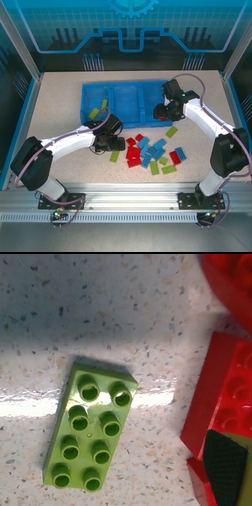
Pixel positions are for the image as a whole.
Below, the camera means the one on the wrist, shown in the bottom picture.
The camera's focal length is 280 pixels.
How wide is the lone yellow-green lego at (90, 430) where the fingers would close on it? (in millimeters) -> about 33 millimeters
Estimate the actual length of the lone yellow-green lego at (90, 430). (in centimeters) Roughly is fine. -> about 6 centimeters
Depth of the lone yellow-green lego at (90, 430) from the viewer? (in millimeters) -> about 136 millimeters
